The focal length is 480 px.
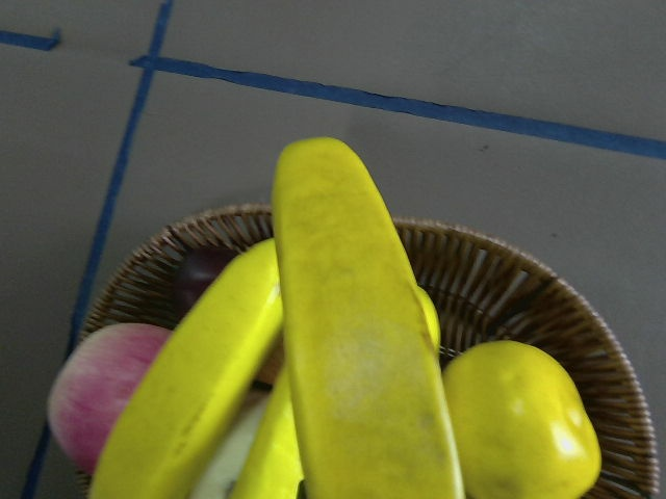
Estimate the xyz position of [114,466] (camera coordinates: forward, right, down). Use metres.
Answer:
(0.201, -0.092, 0.092)

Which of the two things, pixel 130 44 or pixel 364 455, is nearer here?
pixel 364 455

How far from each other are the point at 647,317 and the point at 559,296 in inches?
2.70

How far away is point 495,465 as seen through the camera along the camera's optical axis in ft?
0.665

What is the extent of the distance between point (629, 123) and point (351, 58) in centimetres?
17.1

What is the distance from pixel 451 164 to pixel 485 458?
16.7 cm

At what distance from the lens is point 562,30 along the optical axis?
288 mm

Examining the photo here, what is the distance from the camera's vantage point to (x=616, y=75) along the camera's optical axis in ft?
0.915

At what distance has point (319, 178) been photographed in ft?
0.349

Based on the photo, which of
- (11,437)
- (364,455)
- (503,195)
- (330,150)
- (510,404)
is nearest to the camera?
(364,455)

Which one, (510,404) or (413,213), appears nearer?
(510,404)

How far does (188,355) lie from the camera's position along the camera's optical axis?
0.206 meters

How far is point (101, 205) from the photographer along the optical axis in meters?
0.348

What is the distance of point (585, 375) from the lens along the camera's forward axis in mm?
239

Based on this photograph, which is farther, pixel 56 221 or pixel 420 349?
pixel 56 221

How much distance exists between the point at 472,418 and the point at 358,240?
6.04 inches

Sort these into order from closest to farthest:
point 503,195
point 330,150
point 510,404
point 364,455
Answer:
point 364,455 < point 330,150 < point 510,404 < point 503,195

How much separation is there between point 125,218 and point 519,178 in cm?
26.5

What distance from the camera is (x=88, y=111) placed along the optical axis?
1.178 feet

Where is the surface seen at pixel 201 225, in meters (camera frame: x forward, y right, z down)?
(0.284, -0.078, -0.014)

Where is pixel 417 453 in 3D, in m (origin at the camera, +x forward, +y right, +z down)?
(0.066, 0.011, 0.028)

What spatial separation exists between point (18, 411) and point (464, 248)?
332 millimetres

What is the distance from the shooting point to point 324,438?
69 millimetres
